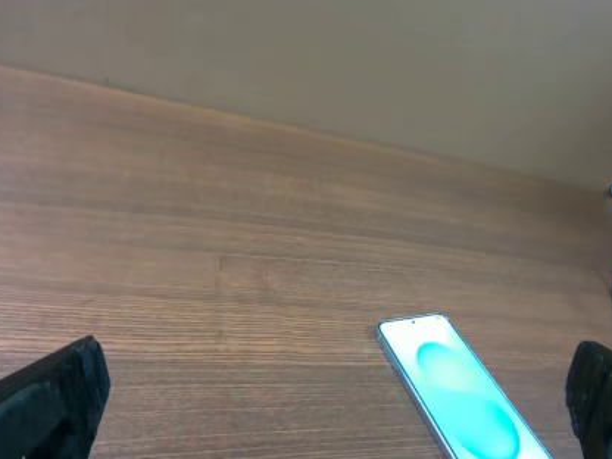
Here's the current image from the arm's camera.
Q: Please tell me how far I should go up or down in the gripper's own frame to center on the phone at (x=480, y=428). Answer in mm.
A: 200 mm down
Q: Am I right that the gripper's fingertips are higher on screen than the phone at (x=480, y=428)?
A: yep
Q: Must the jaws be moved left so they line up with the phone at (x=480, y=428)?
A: nope
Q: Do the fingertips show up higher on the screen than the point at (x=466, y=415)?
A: yep
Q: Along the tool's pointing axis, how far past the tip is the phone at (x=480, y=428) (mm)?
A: 140 mm
